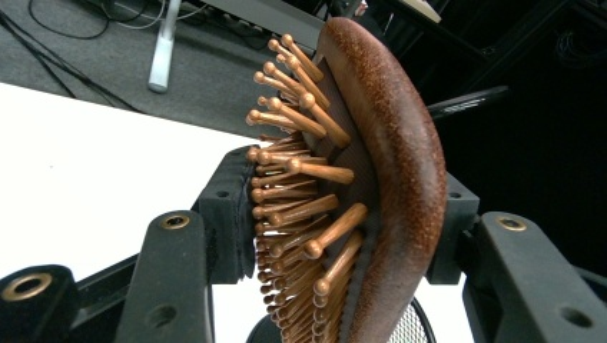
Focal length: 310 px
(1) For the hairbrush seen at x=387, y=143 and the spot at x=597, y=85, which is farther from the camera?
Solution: The spot at x=597, y=85.
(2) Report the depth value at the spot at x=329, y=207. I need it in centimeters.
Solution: 8.4 cm.
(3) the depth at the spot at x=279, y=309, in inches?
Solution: 3.7 in.
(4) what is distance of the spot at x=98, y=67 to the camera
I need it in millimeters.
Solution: 1193 mm.
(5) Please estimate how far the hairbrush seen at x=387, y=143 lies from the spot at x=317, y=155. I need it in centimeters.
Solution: 2.9 cm.
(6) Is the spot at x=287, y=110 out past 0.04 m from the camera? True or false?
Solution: True.
